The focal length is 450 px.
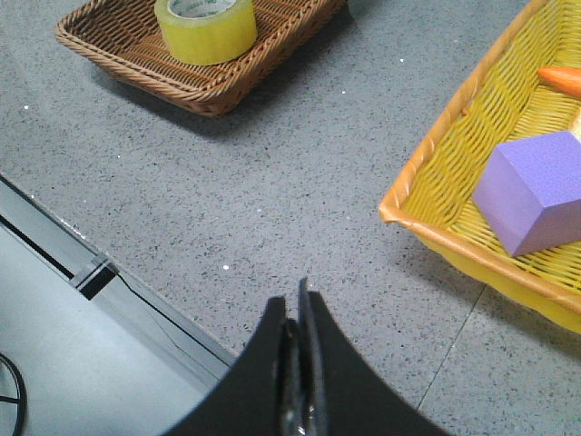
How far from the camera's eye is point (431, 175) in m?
0.331

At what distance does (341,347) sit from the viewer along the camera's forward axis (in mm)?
85

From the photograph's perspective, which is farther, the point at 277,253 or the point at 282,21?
the point at 282,21

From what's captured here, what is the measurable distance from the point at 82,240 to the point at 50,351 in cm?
101.7

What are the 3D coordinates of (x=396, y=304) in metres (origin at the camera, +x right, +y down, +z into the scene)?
(0.082, 0.073, 0.338)

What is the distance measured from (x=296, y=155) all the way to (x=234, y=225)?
9.8 cm

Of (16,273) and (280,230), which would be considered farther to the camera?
(16,273)

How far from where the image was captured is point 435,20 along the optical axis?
1.835ft

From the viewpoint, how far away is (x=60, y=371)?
1195mm

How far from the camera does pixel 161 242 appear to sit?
0.392 metres

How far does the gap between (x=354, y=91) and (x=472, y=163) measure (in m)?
0.168

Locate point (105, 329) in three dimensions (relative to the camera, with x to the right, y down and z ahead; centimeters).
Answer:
(-50.6, 33.9, 125.4)

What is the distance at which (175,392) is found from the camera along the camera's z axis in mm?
1137

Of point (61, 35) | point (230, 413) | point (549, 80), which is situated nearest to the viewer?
point (230, 413)

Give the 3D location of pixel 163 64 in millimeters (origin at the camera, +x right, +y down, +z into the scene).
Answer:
(-147, -170, 534)

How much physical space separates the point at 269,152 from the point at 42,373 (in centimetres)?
110.2

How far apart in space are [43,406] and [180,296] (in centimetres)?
104.5

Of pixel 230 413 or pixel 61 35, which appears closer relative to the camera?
pixel 230 413

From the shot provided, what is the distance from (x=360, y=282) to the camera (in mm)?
352

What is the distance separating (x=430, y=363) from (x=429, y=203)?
0.371 feet

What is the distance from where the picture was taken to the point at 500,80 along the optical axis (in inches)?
16.15

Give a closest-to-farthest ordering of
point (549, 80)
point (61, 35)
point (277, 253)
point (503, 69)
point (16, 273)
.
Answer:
point (277, 253) < point (503, 69) < point (549, 80) < point (61, 35) < point (16, 273)

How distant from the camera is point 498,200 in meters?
0.328
